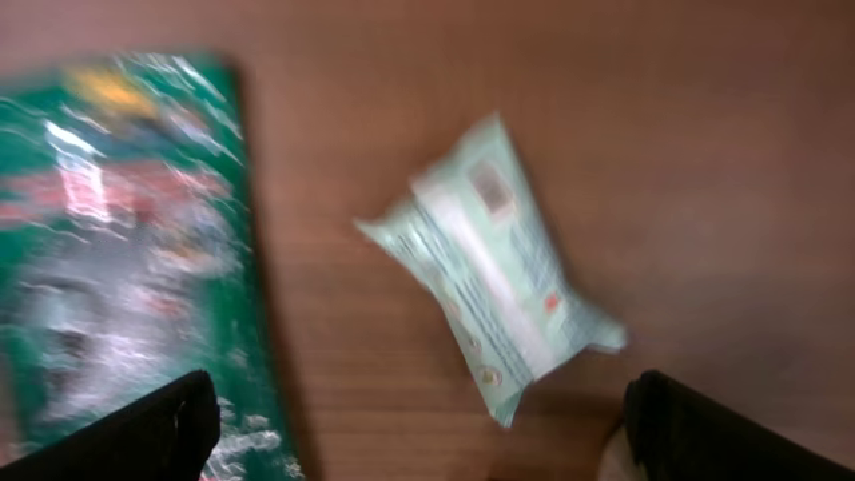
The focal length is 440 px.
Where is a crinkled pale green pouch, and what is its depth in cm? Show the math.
Position in the image: (464, 233)
Edge pixels: (428, 171), (560, 364)
Size in the image = √((560 - 428)² + (364 - 171)²) = 234 px
True size ≈ 10.3 cm
Depth = focal length × true size / size in the image = 440 × 10.3 / 234 = 19.4 cm
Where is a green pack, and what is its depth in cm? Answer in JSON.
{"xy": [131, 302], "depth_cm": 19.5}
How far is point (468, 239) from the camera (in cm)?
18.4
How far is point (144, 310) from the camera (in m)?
0.196
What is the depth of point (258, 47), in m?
0.202
